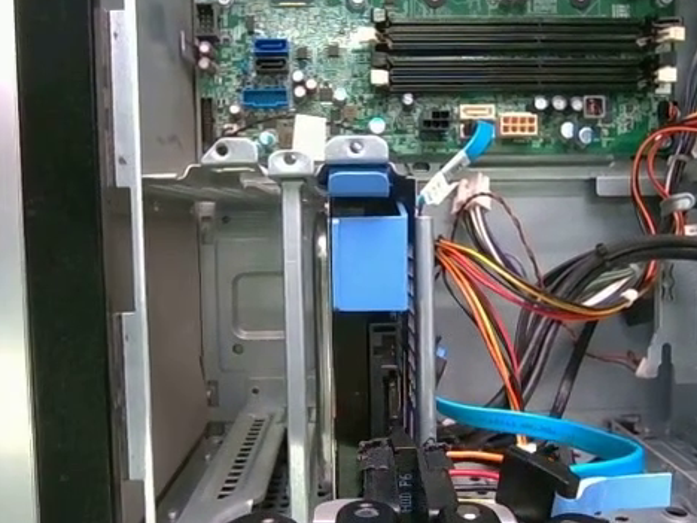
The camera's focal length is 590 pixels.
depth of the disk near (368,264): 16.2 cm
measured depth of pixel (614,274): 29.3 cm
depth diff pixel (221,333) - pixel (106,125): 17.1 cm
distance from camera to pixel (667,37): 27.8 cm
